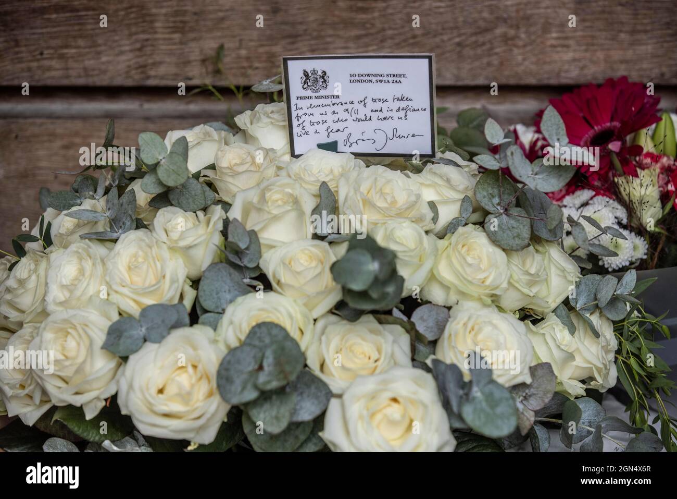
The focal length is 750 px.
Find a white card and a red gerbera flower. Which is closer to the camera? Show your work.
White card: at (362, 104), depth ≈ 56.9 cm
Red gerbera flower: at (606, 120), depth ≈ 69.2 cm
Depths: 56.9 < 69.2
Closer: white card
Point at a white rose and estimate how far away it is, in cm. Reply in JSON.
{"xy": [389, 415], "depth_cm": 43.1}
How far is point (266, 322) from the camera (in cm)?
43.8
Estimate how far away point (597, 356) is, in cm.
51.1
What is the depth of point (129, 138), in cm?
82.2
